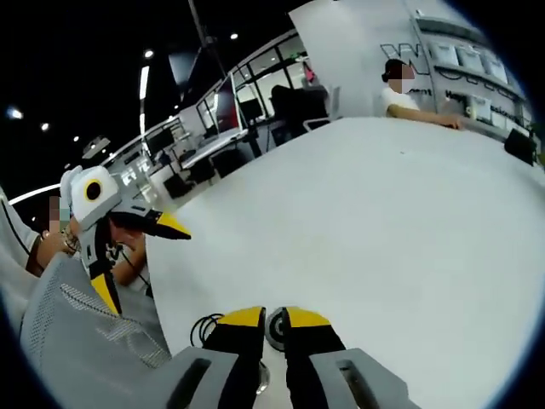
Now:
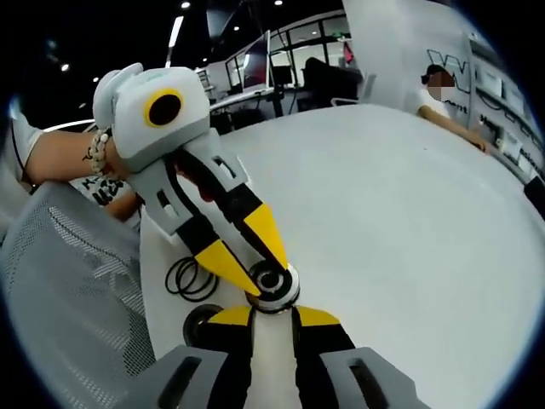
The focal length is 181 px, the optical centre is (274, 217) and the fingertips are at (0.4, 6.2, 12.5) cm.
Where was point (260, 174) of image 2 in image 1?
[250, 215]
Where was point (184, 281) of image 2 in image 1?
[206, 334]
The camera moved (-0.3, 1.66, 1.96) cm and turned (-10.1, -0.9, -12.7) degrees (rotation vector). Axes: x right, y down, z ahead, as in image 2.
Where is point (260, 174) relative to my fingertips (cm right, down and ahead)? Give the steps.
Same point in image 1: (250, 215)
Lens distortion: small
Without the rotation = (250, 215) rotated by (10.1, 0.9, 12.7) degrees = (257, 178)
Disparity in y = 178 − 174 = 4 px, too small to triangulate
Estimated depth ≈ 28.2 cm
Right of the camera ≈ -2.2 cm
Down from the camera ≈ -6.9 cm
From the fingertips = (right, down, depth) − fingertips = (-2.2, -6.9, 28.2) − (0.4, 6.2, 12.5) = (-2.6, -13.1, 15.7) cm
Between the fingers? no
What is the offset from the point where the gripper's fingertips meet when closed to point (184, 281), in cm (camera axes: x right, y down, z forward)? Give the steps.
Same point in image 1: (206, 334)
Lens distortion: too large to triangulate
Estimated depth ≈ 15.5 cm
Right of the camera ≈ -8.9 cm
Down from the camera ≈ 6.4 cm
From the fingertips = (right, down, depth) − fingertips = (-8.9, 6.4, 15.5) − (0.4, 6.2, 12.5) = (-9.3, 0.2, 3.0) cm
Between the fingers? no
